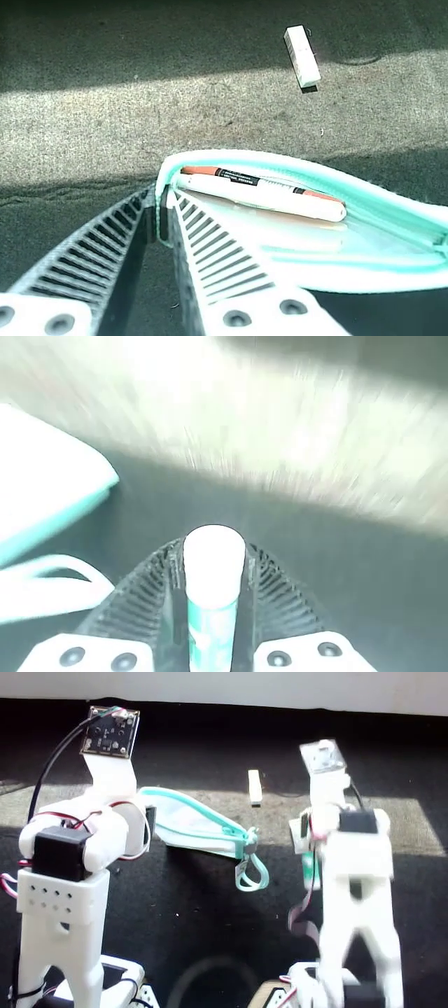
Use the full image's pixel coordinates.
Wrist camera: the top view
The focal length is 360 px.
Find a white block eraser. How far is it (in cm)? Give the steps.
Pixel: (301, 57)
Opposite edges: (292, 27), (312, 85)
Apparent size = sqrt((312 - 292)**2 + (85 - 27)**2) = 61 px
Actual size ~ 5.5 cm
Depth = focal length * actual size / apparent size = 360 * 5.5 / 61 = 32.5 cm
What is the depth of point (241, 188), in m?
0.138
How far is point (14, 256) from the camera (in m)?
0.294
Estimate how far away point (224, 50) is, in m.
0.324
